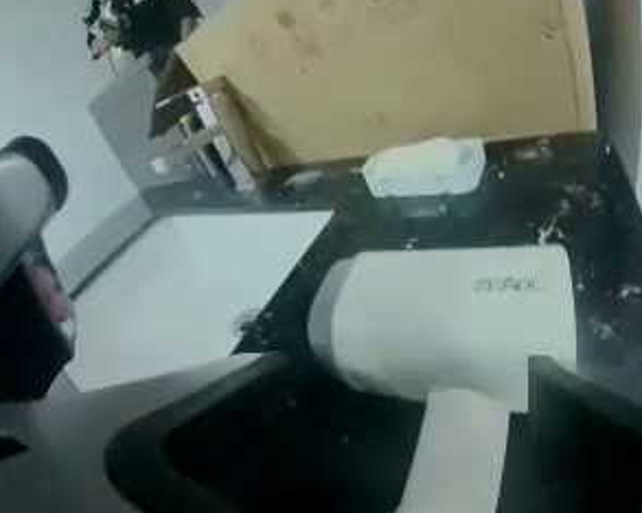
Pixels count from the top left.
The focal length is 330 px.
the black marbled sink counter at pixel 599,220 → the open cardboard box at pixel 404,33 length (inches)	10.0
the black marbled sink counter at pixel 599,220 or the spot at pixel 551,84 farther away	spot at pixel 551,84
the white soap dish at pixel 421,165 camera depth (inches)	12.0
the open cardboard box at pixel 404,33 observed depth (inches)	10.9
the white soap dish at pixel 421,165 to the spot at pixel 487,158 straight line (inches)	3.0
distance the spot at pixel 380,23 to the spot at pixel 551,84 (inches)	7.4
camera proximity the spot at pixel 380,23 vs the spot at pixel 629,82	spot at pixel 380,23
